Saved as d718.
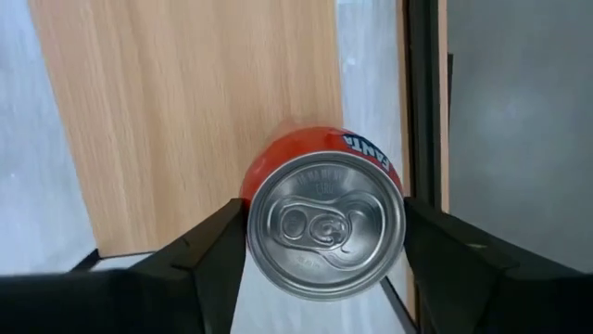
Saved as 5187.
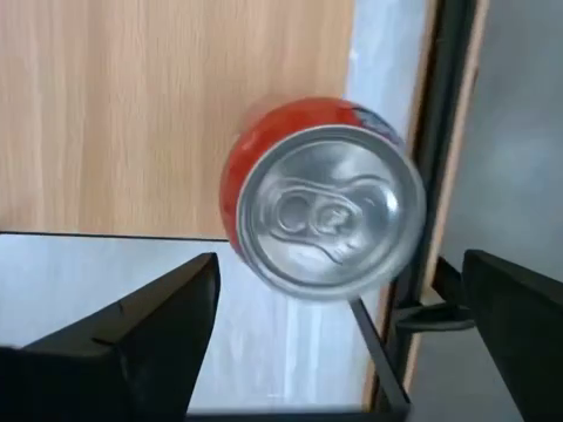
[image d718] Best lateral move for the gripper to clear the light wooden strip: right.
